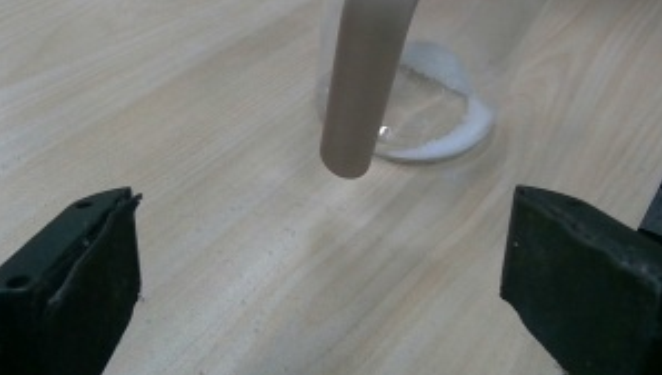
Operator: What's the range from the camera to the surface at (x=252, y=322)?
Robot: 0.149 m.
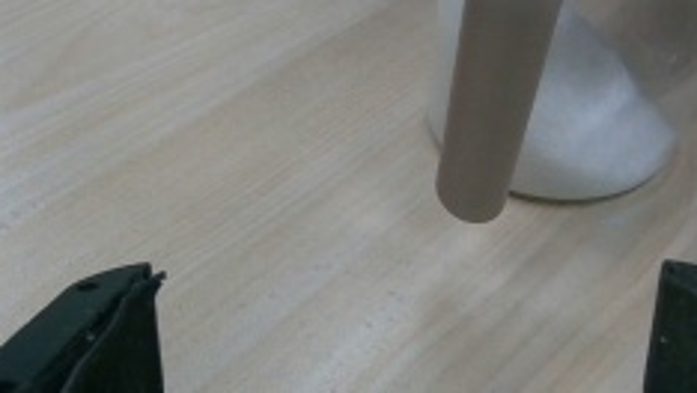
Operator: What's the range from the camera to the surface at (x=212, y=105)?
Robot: 0.225 m.
